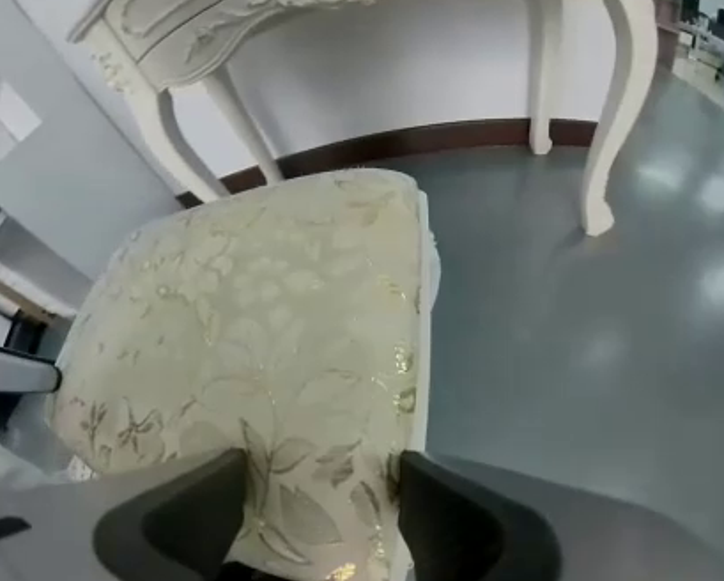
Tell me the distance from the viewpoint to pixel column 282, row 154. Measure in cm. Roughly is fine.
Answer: Close to 93cm.
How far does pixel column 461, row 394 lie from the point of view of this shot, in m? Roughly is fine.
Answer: Estimated at 0.50m.
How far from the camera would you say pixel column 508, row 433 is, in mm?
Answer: Estimated at 435mm.
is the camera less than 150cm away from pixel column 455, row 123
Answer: Yep.
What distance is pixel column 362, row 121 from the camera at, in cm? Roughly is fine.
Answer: Roughly 81cm.
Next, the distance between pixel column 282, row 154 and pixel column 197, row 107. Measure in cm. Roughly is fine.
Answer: About 38cm apart.
